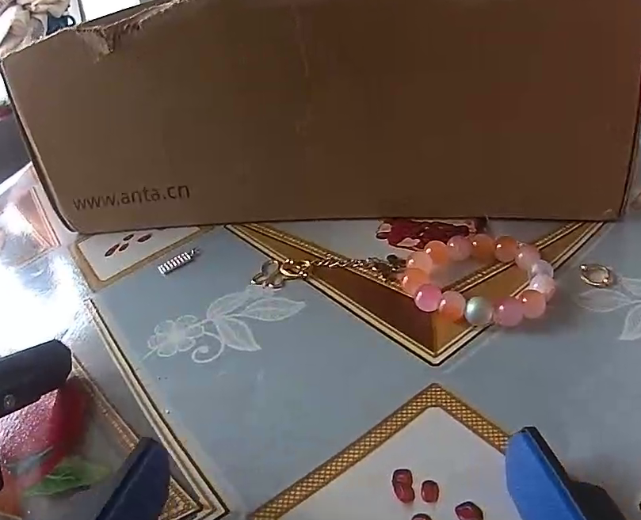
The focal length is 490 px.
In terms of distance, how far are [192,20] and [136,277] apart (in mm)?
117

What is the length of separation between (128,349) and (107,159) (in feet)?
0.345

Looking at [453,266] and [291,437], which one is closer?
[291,437]

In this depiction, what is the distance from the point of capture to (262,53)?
7.15 inches

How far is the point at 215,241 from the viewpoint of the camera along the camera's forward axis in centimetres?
22.8

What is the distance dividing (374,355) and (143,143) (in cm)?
14.8

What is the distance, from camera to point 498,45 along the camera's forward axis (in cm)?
16.2

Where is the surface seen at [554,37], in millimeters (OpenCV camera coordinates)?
(86, -86, 155)

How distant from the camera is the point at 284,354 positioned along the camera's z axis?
16.0cm

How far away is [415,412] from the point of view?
0.132m

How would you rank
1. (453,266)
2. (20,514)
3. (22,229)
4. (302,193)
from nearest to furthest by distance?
(20,514)
(453,266)
(302,193)
(22,229)

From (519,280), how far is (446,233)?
0.042m

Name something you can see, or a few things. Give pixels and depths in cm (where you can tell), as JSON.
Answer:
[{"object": "small ring", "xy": [598, 275]}, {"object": "gold chain", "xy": [330, 267]}, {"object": "cardboard box", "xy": [330, 100], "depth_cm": 19.0}]

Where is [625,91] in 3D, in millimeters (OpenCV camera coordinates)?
(119, -71, 159)

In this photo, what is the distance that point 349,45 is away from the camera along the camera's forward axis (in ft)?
0.571

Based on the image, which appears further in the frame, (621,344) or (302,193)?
(302,193)

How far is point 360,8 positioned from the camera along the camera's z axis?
16.4 centimetres

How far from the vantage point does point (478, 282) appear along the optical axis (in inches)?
6.88
